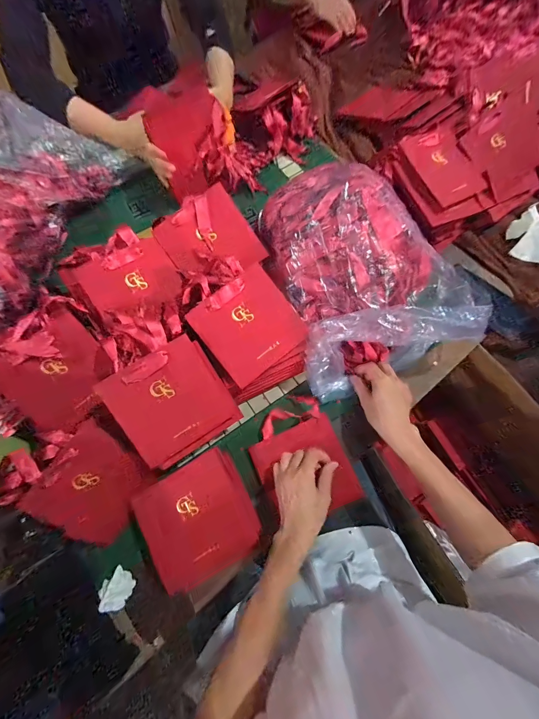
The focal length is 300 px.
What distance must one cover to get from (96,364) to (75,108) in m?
0.509

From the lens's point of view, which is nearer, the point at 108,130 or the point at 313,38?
the point at 108,130

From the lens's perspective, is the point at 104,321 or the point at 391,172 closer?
the point at 104,321

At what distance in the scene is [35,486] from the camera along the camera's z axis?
1.352ft

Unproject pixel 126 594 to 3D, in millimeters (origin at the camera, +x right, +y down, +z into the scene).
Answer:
(-207, 340, 429)

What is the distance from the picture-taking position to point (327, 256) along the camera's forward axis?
1.553 ft

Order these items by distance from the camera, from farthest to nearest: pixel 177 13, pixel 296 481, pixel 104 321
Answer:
pixel 177 13, pixel 104 321, pixel 296 481

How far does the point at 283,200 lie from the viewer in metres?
0.510

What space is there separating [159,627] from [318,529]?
0.277m

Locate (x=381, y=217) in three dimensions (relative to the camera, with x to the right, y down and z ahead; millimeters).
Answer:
(180, -229, 478)

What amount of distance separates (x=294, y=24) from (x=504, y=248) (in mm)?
826

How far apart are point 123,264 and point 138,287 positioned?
0.130 ft

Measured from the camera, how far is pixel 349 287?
477 millimetres

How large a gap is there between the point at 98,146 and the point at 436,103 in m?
0.812

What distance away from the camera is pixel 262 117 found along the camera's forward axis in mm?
629

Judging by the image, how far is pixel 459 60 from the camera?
740mm

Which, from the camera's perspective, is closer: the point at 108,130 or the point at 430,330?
the point at 430,330

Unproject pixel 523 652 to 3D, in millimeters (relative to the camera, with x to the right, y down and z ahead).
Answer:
(228, 261, 265)

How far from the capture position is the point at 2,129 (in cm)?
54.6

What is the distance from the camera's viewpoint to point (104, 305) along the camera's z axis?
452 millimetres

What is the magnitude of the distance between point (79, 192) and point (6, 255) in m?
0.207

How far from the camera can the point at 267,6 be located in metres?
0.809

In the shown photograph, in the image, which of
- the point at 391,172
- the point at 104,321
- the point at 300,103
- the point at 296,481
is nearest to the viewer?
the point at 296,481
